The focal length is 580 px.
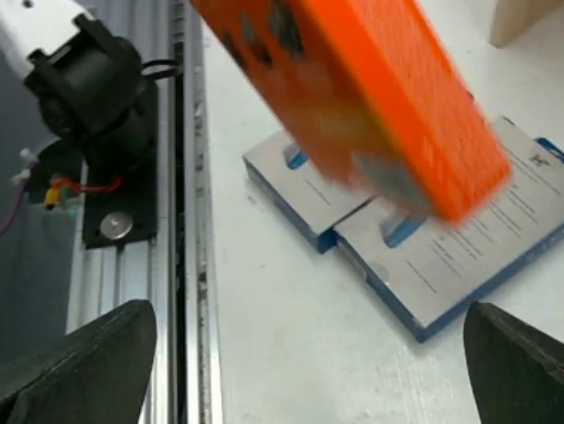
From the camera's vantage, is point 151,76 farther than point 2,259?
Yes

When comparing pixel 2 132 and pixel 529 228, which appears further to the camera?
pixel 2 132

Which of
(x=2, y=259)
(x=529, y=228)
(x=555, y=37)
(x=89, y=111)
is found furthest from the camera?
(x=555, y=37)

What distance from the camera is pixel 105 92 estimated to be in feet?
1.577

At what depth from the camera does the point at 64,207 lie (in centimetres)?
56.6

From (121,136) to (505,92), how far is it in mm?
372

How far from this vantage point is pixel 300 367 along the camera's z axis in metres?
0.450

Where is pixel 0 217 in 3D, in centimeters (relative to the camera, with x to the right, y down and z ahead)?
(-27.3, 0.6, 57.6)

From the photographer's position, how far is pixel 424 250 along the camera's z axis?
1.476ft

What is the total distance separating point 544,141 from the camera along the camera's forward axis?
509 millimetres

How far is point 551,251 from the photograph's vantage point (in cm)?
47.0

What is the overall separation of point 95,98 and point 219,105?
0.533 feet

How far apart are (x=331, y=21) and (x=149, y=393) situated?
0.396m

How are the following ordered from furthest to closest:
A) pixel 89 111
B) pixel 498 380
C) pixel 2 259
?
pixel 2 259, pixel 89 111, pixel 498 380

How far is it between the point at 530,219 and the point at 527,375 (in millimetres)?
386

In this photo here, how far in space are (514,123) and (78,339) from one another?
519 millimetres

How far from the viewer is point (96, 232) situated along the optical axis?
1.781 feet

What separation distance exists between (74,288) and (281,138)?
22.7cm

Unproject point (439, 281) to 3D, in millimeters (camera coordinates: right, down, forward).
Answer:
(119, 53, 434)

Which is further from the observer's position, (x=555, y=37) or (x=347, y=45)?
(x=555, y=37)

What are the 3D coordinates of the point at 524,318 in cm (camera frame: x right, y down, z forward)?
(19.0, 8.3, 44.4)

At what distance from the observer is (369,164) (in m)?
0.159

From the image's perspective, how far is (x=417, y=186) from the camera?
13.9cm
